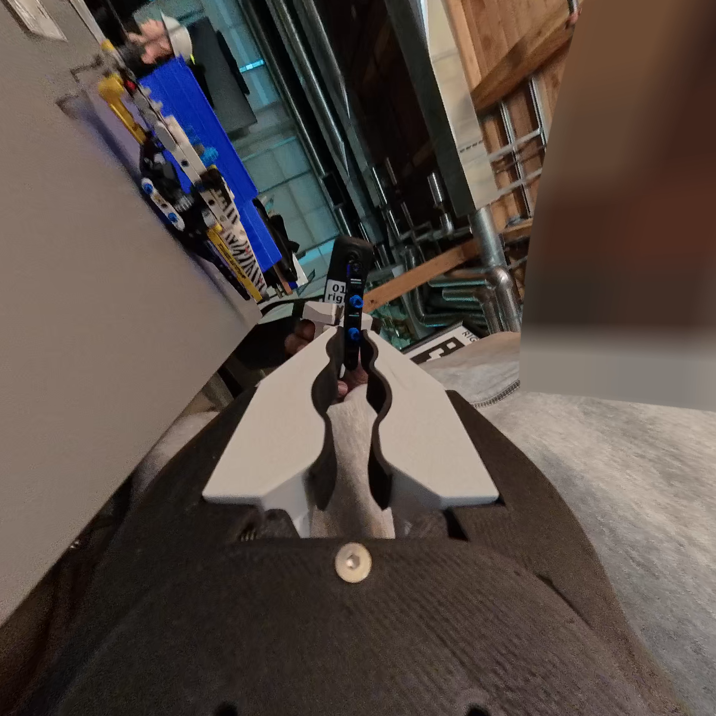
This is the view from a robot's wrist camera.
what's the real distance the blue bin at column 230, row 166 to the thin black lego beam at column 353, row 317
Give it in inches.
The segment joining the blue bin at column 230, row 166 and the thin black lego beam at column 353, row 317 has a length of 19 in.
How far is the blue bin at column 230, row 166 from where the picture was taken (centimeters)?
Along the camera's viewing axis, the blue bin at column 230, row 166 is 47 cm out.
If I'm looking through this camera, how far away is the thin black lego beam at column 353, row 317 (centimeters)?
The thin black lego beam at column 353, row 317 appears at a camera distance of 14 cm.
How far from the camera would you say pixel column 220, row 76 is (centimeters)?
Pixel column 220, row 76 has a depth from the camera of 495 cm.
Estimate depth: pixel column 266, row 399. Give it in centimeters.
Pixel column 266, row 399 appears at a camera distance of 9 cm.
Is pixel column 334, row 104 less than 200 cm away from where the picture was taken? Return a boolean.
false
